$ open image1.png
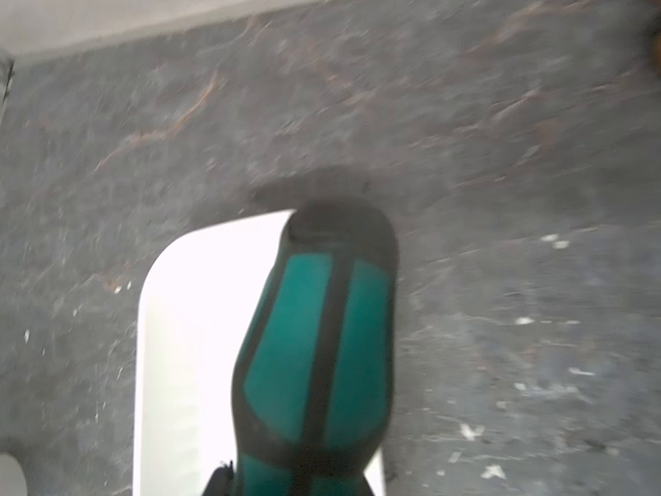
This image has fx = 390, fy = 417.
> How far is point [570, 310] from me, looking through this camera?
25.8 cm.
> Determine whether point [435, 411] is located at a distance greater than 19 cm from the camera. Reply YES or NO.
YES.
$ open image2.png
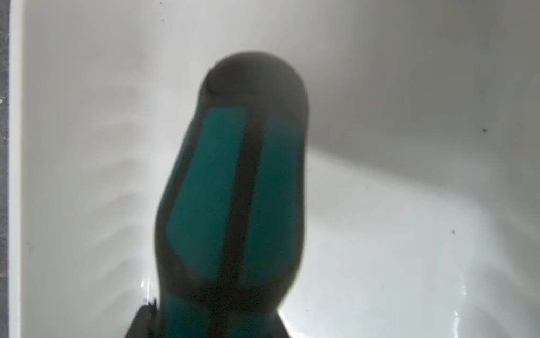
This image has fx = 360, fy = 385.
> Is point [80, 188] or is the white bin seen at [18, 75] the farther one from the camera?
Point [80, 188].
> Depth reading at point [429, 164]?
14.3 cm.
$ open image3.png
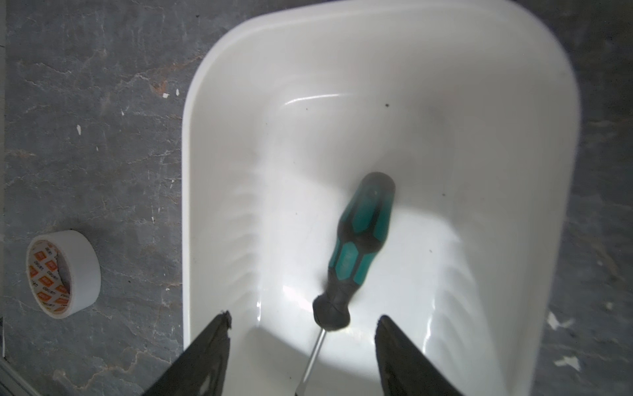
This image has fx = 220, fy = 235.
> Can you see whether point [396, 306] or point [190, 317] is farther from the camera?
Point [396, 306].
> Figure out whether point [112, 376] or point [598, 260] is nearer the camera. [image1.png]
Point [598, 260].
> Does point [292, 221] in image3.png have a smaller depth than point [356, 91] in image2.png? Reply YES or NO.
NO.
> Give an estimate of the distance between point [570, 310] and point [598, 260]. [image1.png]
3.5 cm.
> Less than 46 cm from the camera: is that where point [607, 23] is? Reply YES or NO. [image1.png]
YES.
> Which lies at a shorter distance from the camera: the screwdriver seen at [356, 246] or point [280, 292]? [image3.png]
The screwdriver seen at [356, 246].
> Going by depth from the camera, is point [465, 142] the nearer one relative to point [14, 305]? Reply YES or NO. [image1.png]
YES.
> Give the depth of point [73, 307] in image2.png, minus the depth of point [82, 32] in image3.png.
-8.4 cm.
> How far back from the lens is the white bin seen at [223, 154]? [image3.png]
13.3 cm.
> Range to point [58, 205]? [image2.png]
12.0 cm.
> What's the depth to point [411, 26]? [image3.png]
8.6 cm.
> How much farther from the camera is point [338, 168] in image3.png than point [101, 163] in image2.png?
2.1 cm.
